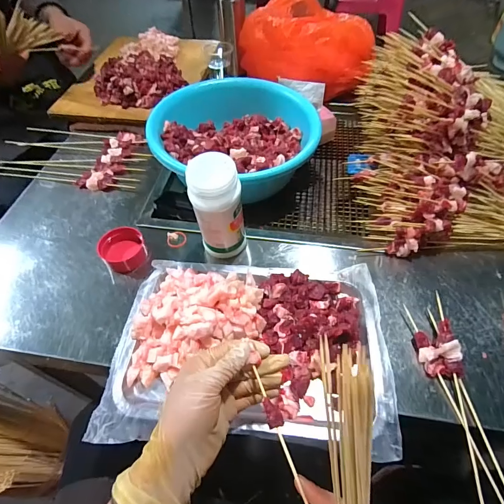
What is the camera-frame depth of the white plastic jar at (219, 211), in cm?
44.0
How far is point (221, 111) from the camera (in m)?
0.543
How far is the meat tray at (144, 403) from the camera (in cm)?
39.5
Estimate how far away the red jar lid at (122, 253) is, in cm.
49.6
